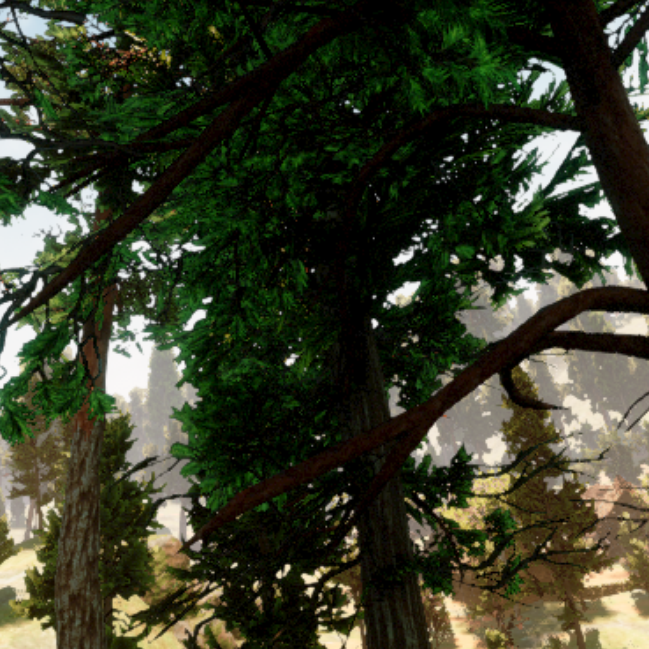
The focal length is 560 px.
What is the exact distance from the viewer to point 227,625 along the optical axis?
25860 millimetres

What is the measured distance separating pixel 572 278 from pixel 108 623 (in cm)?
2961

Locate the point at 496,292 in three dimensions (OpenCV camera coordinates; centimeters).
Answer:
(561, -109, 1787)

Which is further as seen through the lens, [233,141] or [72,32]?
[72,32]

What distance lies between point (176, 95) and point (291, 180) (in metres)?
0.95

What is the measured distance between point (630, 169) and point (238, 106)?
2.59 meters

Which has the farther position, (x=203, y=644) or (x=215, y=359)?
(x=203, y=644)

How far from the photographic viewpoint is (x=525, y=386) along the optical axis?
47.8m

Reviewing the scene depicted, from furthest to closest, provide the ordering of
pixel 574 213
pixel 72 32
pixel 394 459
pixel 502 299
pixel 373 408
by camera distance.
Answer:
1. pixel 502 299
2. pixel 574 213
3. pixel 373 408
4. pixel 72 32
5. pixel 394 459

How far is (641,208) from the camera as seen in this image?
11.6 feet

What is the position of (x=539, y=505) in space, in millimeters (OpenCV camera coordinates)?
(18647, 15410, 48682)

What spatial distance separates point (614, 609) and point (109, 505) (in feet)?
161

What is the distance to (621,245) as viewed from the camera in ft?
55.3

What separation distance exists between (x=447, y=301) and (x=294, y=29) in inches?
118

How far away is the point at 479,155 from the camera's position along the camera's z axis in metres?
8.70

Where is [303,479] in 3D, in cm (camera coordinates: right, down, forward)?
(-9, 75, 283)

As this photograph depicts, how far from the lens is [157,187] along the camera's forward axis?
233cm

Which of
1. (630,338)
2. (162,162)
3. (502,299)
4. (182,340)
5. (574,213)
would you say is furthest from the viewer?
(502,299)

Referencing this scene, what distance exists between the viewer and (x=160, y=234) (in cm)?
364

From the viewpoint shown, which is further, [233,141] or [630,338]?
[233,141]

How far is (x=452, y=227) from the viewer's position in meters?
4.81

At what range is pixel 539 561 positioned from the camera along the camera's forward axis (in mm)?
47738

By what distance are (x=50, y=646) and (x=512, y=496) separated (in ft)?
118
